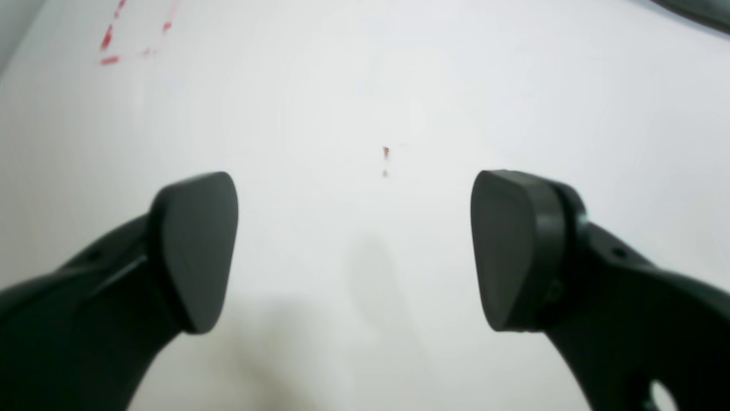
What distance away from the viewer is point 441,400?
165 millimetres

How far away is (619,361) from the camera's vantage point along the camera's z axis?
0.066 meters

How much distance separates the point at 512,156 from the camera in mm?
210

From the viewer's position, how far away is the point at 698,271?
0.166 metres

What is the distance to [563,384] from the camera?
153mm
